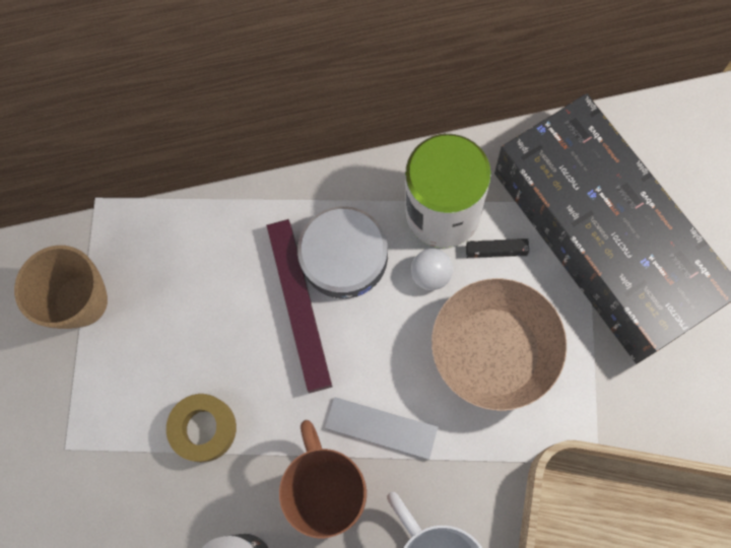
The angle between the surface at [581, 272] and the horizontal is 90 degrees.
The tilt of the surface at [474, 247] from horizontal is 0 degrees.
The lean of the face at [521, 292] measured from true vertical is 18 degrees.
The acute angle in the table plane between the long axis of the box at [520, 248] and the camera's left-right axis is 2 degrees.
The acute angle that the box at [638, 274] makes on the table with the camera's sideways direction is 57 degrees.
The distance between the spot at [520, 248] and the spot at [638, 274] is 0.11 meters.
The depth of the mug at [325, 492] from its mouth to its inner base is 0.09 meters.
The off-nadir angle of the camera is 16 degrees.
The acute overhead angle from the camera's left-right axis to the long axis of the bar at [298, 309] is 75 degrees.
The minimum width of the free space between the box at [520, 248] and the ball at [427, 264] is 0.02 meters.
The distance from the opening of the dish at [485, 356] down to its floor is 0.05 meters.
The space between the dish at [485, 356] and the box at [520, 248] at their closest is 0.04 meters.
